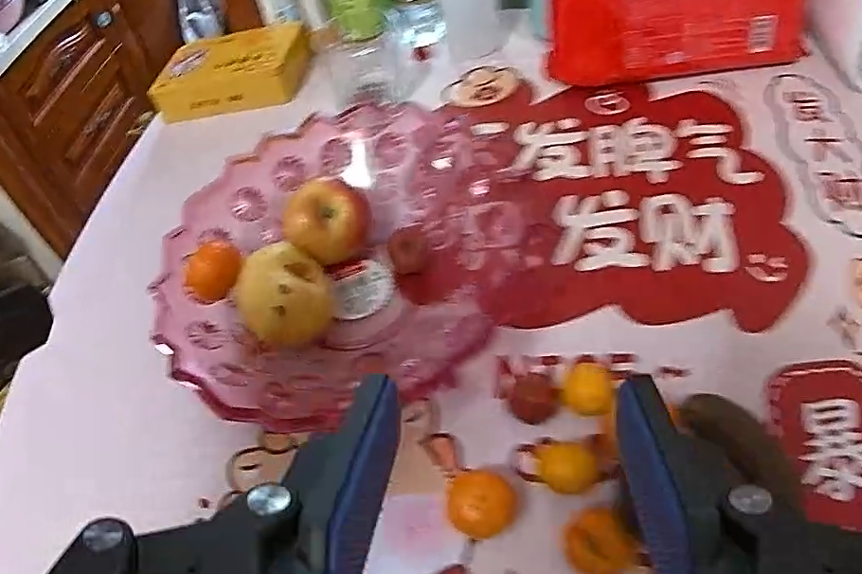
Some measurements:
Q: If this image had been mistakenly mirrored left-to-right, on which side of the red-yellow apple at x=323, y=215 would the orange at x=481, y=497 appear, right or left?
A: Left.
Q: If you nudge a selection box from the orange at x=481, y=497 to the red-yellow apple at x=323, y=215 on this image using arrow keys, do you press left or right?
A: Left.
